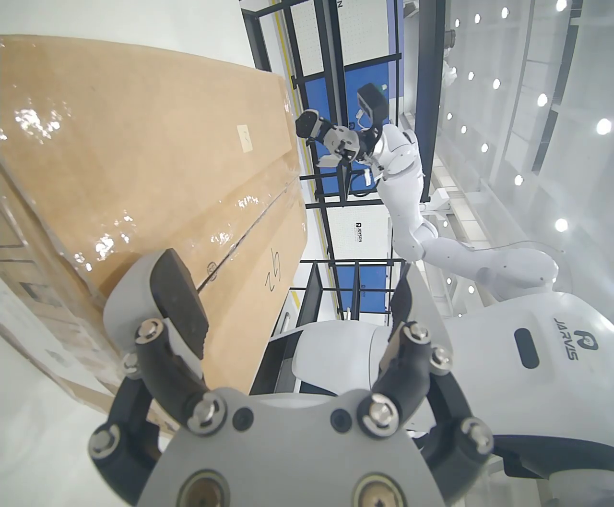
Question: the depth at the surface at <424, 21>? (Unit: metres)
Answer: 0.674 metres.

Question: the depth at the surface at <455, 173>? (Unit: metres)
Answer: 4.694 metres.

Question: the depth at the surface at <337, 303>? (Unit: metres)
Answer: 3.952 metres.

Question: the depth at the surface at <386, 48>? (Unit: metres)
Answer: 2.156 metres.

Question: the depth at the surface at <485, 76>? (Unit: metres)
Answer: 3.727 metres.

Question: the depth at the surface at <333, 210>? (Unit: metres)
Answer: 3.445 metres.

